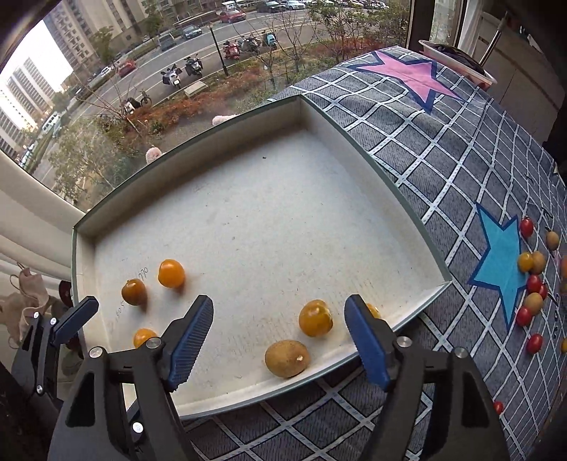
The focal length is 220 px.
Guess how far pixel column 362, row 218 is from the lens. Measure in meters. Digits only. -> 0.162
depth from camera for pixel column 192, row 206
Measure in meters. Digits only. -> 0.186
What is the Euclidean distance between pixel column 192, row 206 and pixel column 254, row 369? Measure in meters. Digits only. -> 0.146
